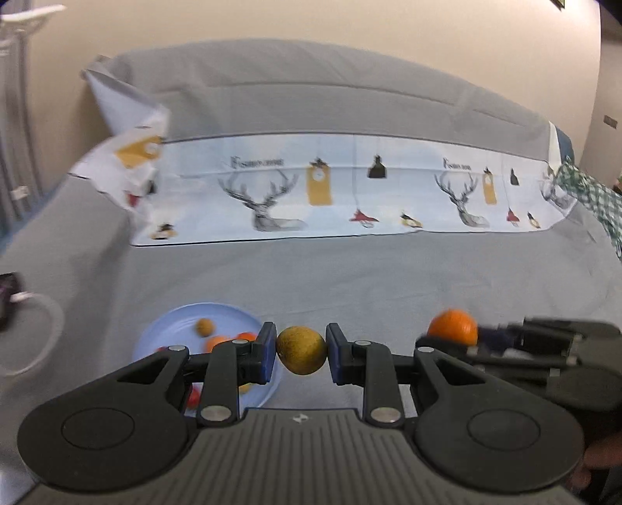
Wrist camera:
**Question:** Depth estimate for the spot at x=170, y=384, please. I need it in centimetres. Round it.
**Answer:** 7 cm or so.

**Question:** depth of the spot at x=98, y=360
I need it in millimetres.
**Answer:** The spot at x=98, y=360 sits about 313 mm away.

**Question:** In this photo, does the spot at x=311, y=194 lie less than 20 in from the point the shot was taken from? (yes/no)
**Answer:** no

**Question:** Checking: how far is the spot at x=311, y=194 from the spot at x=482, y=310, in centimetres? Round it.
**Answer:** It comes to 49 cm.

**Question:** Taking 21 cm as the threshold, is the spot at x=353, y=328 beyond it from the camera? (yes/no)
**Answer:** yes

